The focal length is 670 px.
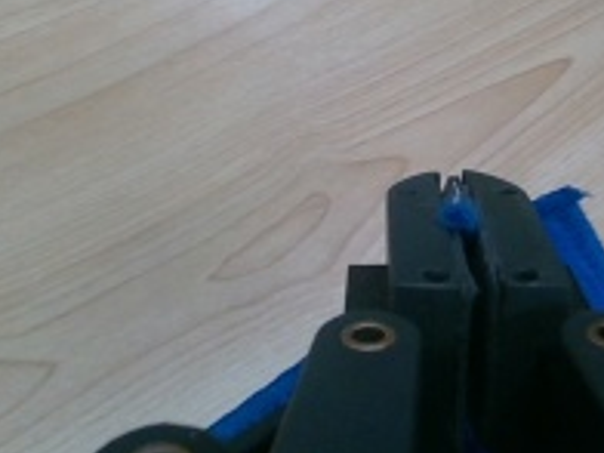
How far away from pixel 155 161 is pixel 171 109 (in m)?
0.02

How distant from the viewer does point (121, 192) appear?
0.17m

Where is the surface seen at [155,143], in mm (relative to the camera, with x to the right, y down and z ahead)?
(-38, -22, 180)

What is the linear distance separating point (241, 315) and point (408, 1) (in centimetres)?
11.8

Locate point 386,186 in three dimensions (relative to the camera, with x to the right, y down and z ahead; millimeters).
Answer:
(23, -11, 179)

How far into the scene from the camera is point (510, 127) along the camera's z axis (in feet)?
0.63

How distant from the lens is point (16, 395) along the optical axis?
0.15m

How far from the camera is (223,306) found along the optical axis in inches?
6.30

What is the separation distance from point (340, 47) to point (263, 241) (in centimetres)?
7.0

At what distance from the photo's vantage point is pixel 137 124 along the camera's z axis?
18.2 centimetres

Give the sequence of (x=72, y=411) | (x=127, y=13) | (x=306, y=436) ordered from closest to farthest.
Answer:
(x=306, y=436)
(x=72, y=411)
(x=127, y=13)

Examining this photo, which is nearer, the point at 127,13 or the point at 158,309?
the point at 158,309

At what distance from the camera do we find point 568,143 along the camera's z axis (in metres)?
0.19

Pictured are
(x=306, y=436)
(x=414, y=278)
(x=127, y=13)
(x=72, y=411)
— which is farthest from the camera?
(x=127, y=13)

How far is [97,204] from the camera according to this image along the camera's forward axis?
0.17 meters

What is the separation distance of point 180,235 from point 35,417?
50 mm

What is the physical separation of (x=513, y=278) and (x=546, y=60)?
0.501 ft

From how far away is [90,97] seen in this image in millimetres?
186

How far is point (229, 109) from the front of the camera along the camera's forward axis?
187 millimetres

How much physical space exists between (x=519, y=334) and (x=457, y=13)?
16.2 cm

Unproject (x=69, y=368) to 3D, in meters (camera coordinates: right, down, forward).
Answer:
(-0.049, 0.030, 0.152)

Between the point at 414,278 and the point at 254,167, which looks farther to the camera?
the point at 254,167

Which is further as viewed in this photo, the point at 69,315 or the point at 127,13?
the point at 127,13
